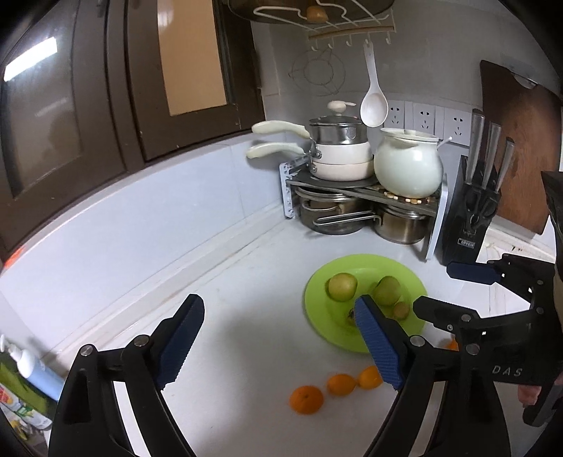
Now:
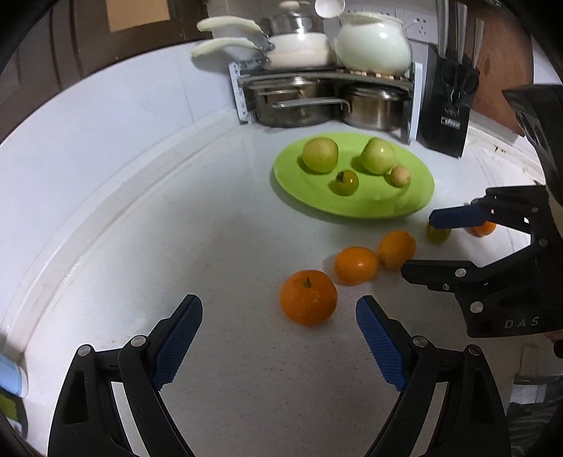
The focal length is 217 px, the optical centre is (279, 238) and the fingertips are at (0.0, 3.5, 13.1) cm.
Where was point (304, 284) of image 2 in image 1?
[304, 396]
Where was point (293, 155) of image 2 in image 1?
[323, 278]
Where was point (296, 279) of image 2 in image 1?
[300, 391]
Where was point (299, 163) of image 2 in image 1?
[326, 288]
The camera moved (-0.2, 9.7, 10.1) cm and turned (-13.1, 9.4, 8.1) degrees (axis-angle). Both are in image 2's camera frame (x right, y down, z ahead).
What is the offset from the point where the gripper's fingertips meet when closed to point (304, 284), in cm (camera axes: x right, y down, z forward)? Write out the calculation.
Same point in image 1: (304, 396)
Lens distortion: too large to triangulate
Depth ≈ 13.8 cm
Right of the camera = (x − centre x) × depth ÷ focal length = (304 − 279) × 13.8 ÷ 217 = 1.6 cm
Down from the camera = (y − centre y) × depth ÷ focal length = (284 − 238) × 13.8 ÷ 217 = 2.9 cm
Offset = (right, down, depth) − fingertips = (1.6, 2.9, 13.8) − (0.0, 3.5, 13.1) = (1.6, -0.6, 0.7) cm
If I closed now, would that point be between the fingertips? maybe
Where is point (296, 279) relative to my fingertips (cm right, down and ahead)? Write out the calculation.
Same point in image 1: (300, 391)
Lens distortion: too large to triangulate
Depth ≈ 14.4 cm
Right of the camera = (x − centre x) × depth ÷ focal length = (296 − 279) × 14.4 ÷ 217 = 1.1 cm
Down from the camera = (y − centre y) × depth ÷ focal length = (279 − 238) × 14.4 ÷ 217 = 2.7 cm
Offset = (right, down, depth) − fingertips = (1.1, 2.7, 14.4) − (0.0, 3.5, 13.1) = (1.1, -0.8, 1.3) cm
If I closed now, would that point be between the fingertips? maybe
